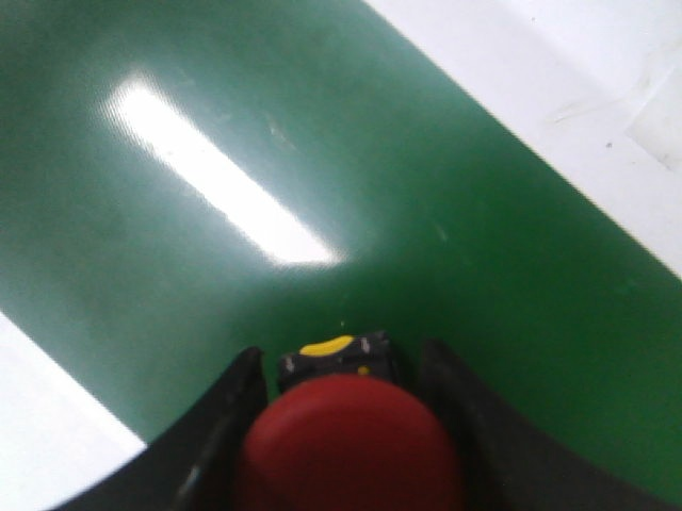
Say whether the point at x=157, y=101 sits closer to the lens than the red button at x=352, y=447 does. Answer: nope
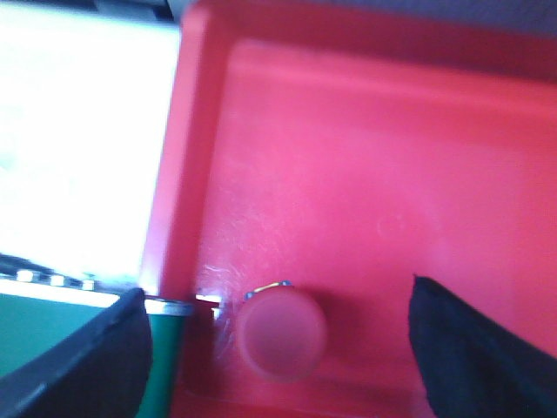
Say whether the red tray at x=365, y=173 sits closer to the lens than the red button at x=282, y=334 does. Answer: nope
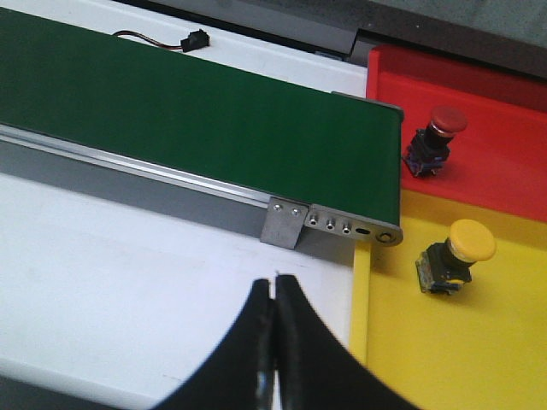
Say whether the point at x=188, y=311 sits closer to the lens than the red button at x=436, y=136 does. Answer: yep
